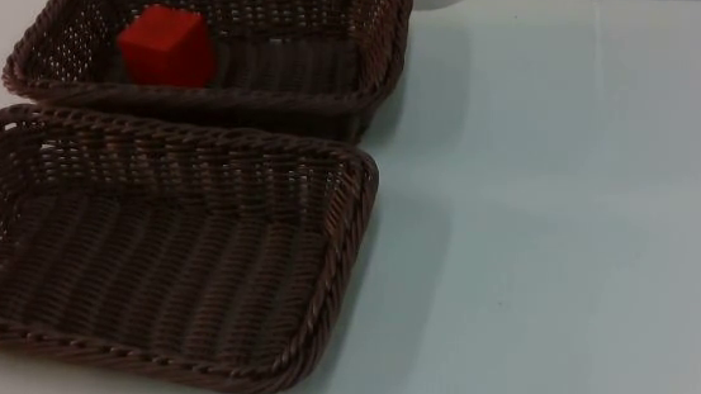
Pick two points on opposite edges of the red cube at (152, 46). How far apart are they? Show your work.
Physical size ≈ 7.0 cm
Edges: (119, 46), (212, 46)
Size in pixels = 212 - 119 = 93 px
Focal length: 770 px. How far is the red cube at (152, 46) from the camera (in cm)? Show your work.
Distance from the camera = focal length * physical size / size in pixels = 770 * 7.0 / 93 = 58.0 cm
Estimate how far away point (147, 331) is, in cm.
47.8
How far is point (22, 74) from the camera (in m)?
0.564
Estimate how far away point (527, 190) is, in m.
0.556
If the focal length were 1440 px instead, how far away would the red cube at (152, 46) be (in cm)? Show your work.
Distance from the camera = focal length * physical size / size in pixels = 1440 * 7.0 / 93 = 108.4 cm
